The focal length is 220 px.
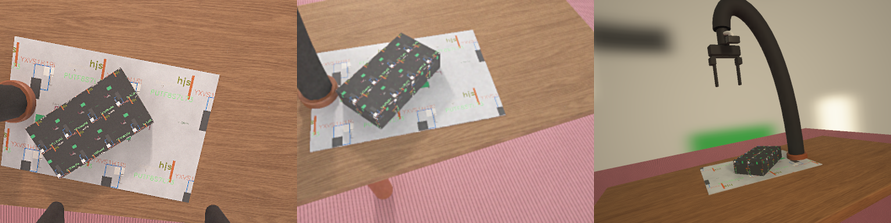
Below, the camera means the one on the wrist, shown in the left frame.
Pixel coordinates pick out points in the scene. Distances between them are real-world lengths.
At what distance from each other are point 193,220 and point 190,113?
24.4 centimetres

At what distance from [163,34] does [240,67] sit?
0.170 meters

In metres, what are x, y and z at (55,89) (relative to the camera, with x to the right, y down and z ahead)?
(-0.198, -0.046, 0.469)

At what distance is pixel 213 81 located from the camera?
48.0 cm

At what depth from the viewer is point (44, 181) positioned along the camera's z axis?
0.490 meters

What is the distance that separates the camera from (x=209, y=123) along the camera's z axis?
491mm

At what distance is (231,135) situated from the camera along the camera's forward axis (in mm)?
495

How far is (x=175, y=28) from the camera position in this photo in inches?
18.49

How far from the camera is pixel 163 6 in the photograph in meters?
0.465

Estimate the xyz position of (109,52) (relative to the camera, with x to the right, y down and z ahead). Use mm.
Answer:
(-83, -123, 469)

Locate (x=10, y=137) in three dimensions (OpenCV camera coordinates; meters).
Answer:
(-0.307, 0.057, 0.475)

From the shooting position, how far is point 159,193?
50.0 cm

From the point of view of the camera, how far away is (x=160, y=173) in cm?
49.5

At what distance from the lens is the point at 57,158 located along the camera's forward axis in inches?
16.94
